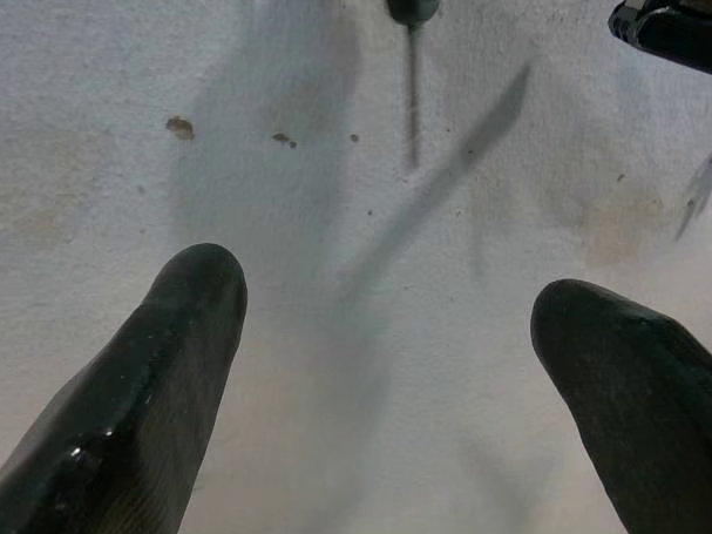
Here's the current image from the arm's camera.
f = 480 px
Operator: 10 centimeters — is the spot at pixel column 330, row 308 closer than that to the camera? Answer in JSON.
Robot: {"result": false}
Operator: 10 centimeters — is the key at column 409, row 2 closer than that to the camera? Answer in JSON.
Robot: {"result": false}
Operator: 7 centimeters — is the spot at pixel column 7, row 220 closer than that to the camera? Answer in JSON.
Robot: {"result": false}
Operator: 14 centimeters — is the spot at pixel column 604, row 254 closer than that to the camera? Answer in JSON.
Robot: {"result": false}
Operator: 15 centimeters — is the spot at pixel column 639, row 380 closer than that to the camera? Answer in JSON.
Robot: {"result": true}
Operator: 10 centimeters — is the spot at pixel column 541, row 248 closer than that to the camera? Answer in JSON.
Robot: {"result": false}
